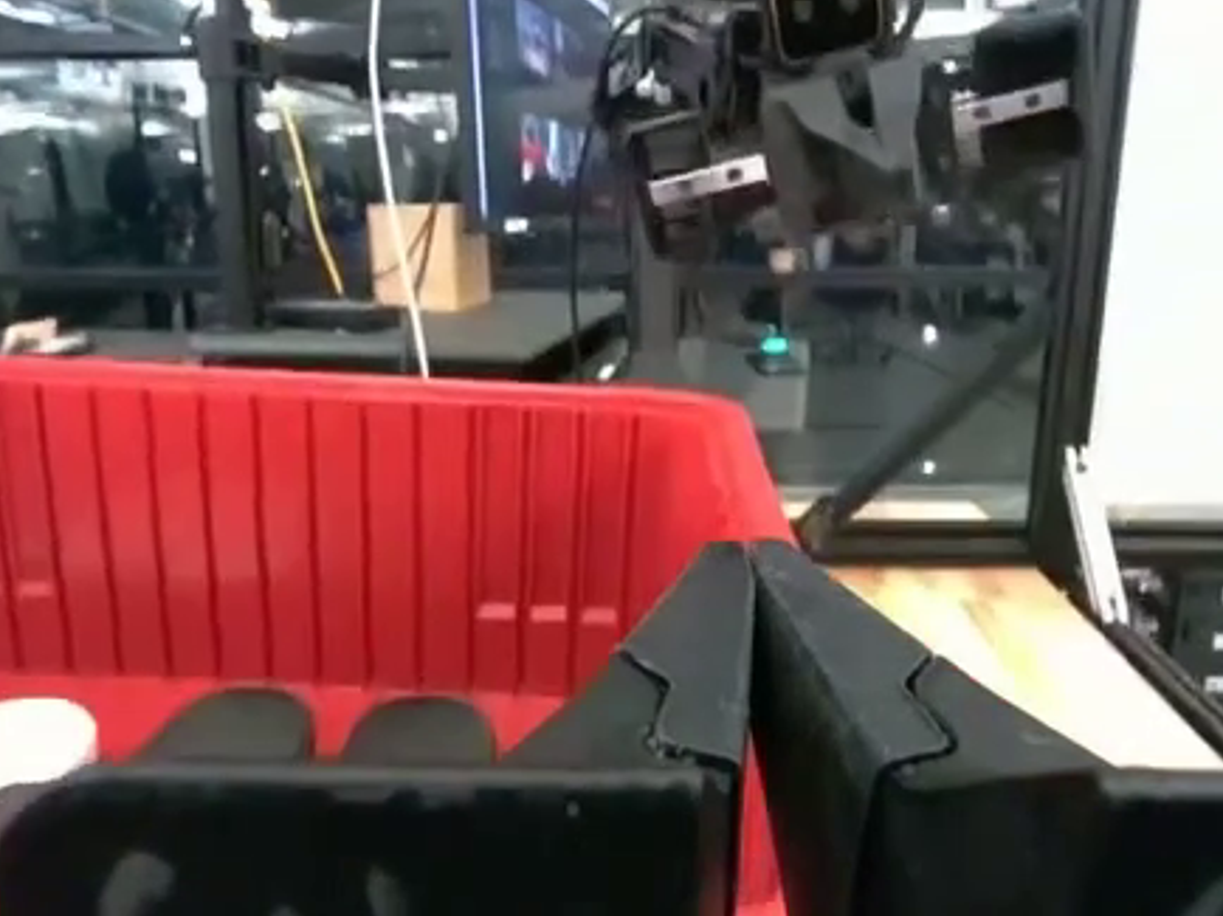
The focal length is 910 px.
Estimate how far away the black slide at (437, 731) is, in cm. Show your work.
Actual size ≈ 8.3 cm
Endpoints: (350, 731), (491, 731)
Size in the image = 491 - 350 = 141 px
Distance = focal length · actual size / size in the image = 910 · 8.3 / 141 = 53.6 cm
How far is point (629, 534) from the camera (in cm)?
56.6
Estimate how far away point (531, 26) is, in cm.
111.1
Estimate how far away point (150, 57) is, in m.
3.325
